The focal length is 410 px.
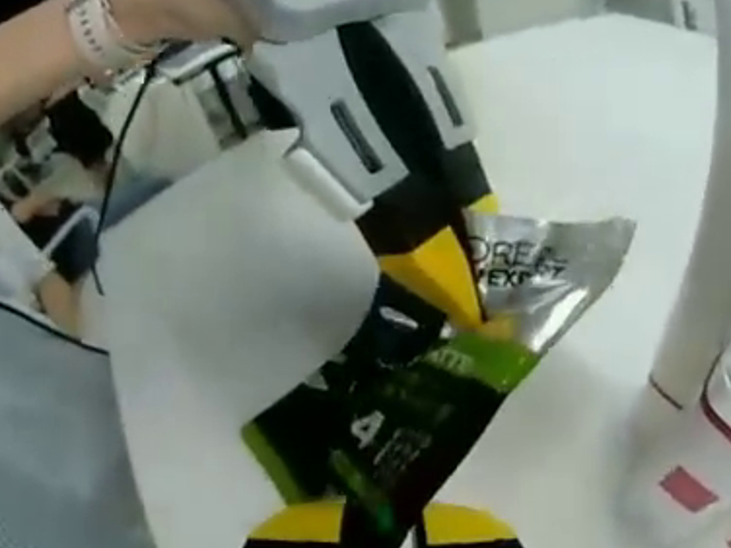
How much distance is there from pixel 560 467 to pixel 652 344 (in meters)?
0.07

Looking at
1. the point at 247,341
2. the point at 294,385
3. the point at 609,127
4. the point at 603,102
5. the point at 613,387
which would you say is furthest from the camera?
the point at 603,102

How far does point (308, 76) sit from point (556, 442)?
0.16 meters

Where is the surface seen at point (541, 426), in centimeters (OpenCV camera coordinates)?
(6.9, 5.9, 14.3)

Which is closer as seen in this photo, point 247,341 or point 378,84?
point 378,84

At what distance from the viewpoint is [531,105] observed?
0.36 meters

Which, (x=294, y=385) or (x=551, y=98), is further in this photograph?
(x=551, y=98)

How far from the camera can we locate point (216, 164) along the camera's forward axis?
1.486 feet

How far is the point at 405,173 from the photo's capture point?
0.14m

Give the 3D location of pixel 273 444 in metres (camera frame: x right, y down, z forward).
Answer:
(-0.042, 0.074, 0.168)

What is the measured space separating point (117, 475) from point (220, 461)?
7.2cm

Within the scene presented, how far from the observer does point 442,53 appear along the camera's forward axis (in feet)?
0.47

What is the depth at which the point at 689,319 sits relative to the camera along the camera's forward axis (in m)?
0.09

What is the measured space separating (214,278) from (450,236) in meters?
0.19

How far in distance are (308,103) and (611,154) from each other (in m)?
0.26

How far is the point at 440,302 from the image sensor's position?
6.03 inches

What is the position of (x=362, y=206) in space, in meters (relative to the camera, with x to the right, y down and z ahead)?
(-0.001, -0.022, 0.133)

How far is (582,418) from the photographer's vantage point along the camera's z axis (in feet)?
0.46

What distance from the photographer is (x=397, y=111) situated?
137 millimetres

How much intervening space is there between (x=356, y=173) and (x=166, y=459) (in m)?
0.17

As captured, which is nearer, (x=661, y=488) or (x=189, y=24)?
(x=661, y=488)

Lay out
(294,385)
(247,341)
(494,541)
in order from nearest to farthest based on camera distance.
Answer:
(494,541)
(294,385)
(247,341)

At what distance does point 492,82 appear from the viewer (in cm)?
42.9
